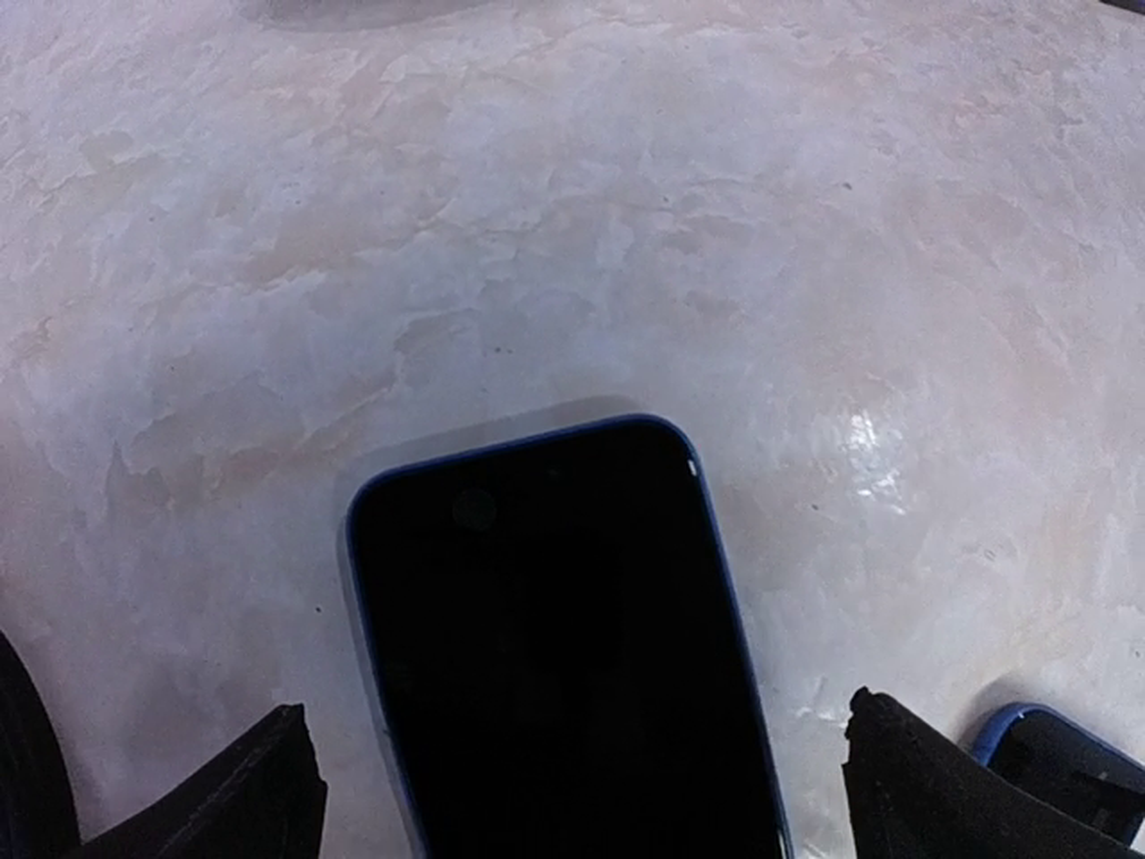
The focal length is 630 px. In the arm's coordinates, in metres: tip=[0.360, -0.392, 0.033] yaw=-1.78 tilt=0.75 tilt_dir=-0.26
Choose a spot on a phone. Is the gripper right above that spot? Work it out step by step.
Phone: pixel (550, 618)
Going straight down, the gripper lands at: (577, 724)
Offset right in the picture ≈ -0.005 m
Offset up in the picture ≈ 0.022 m
Picture right, in the arm's axes = (cos(yaw), sin(yaw)) = (cos(-1.78), sin(-1.78)) = (-0.208, -0.978)
Picture up, in the arm's axes = (-sin(yaw), cos(yaw)) = (0.978, -0.208)
Move = offset right × picture right + offset up × picture up = -0.005 × (-0.208, -0.978) + 0.022 × (0.978, -0.208) = (0.023, 0.000) m
Goal = tip + move = (0.360, -0.392) + (0.023, 0.000) = (0.383, -0.392) m
Length of the move = √(0.023² + 0.000²) = 0.023 m
Lined up (within 0.02 m)? 0.023 ≥ 0.02, so no
